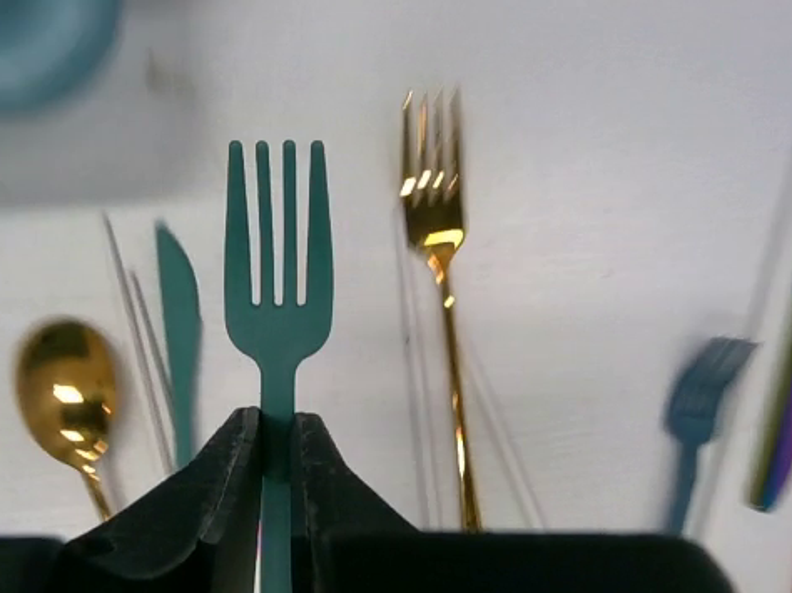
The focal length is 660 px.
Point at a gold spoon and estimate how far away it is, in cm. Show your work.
Position in the image: (66, 373)
Edges: (24, 420), (112, 420)
Apparent size = 112 - 24 = 88 px
True size ≈ 3.3 cm
Distance from the camera = focal length × true size / apparent size = 660 × 3.3 / 88 = 24.8 cm
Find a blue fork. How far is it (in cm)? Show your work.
Position in the image: (700, 386)
Edges: (666, 420), (711, 438)
Apparent size = √((711 - 666)² + (438 - 420)²) = 48 px
True size ≈ 2.0 cm
Distance from the camera = focal length × true size / apparent size = 660 × 2.0 / 48 = 27.5 cm
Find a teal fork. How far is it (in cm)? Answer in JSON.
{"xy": [273, 333], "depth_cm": 15.0}
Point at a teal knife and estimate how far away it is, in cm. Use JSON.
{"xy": [181, 308], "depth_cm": 25.0}
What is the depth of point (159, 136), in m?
0.239
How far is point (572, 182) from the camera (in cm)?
24.7
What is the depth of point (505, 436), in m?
0.265
